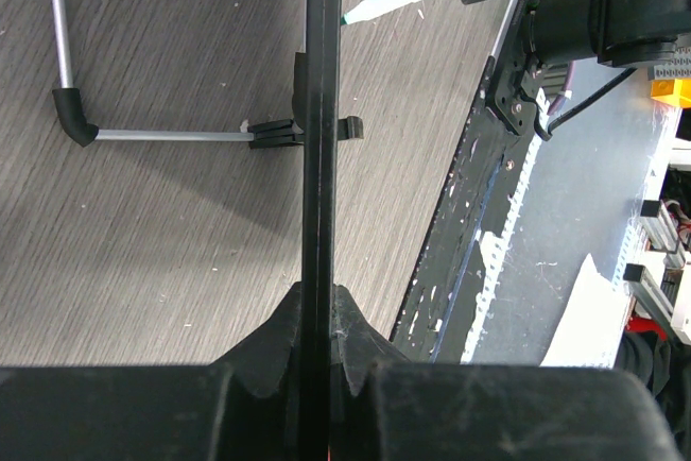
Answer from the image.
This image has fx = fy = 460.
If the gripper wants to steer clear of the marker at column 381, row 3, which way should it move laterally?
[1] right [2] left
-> 2
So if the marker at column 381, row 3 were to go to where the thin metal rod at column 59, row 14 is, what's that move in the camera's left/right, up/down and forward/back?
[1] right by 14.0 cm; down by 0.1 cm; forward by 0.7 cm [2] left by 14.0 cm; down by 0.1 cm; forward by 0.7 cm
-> 2
